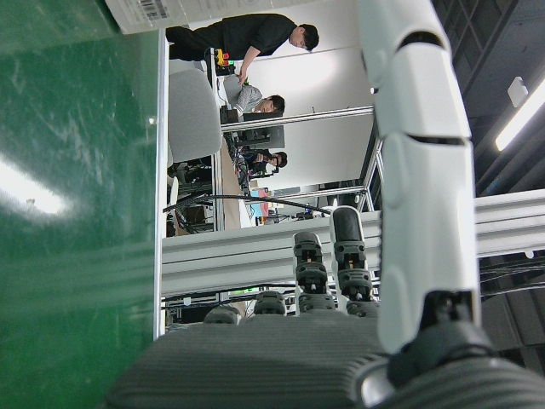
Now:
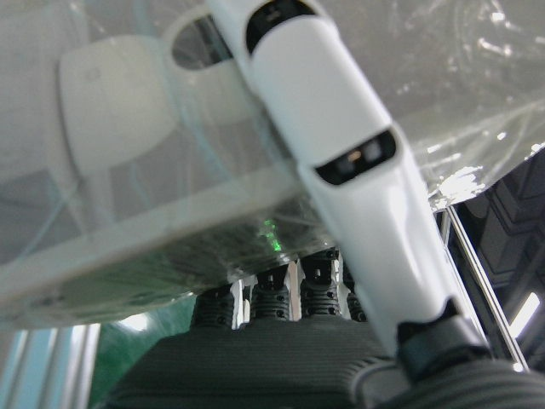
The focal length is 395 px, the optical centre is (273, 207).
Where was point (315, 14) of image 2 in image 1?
moved
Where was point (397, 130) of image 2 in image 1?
moved
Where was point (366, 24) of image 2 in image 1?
out of view
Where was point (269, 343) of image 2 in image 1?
on the gripper
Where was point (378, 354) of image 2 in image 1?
on the gripper
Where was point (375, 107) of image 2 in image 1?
moved
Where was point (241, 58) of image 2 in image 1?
moved
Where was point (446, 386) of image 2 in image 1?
on the gripper
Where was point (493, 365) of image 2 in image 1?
on the gripper
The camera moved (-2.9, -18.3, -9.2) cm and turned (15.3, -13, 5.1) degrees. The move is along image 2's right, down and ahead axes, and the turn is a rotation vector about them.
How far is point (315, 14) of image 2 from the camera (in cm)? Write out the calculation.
Match in image 1: it moved, so can't triangulate
Estimated depth ≈ 7.8 cm
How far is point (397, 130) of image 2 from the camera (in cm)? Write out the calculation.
Match in image 1: it moved, so can't triangulate
Estimated depth ≈ 7.3 cm
